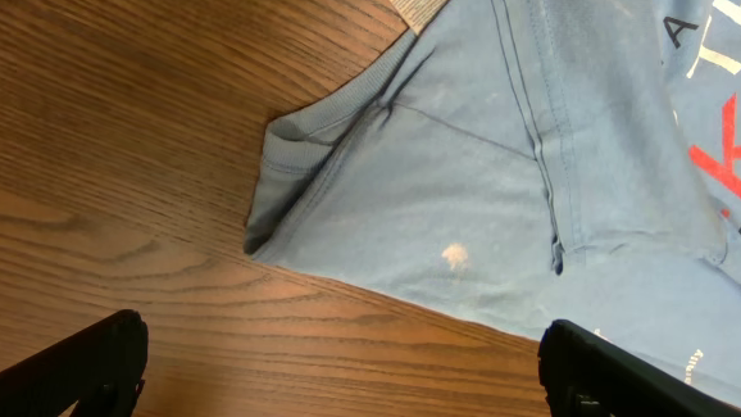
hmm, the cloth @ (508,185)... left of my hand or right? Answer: Right.
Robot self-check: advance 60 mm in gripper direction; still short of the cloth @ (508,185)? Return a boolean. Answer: True
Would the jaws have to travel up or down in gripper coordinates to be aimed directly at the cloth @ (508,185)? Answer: Down.
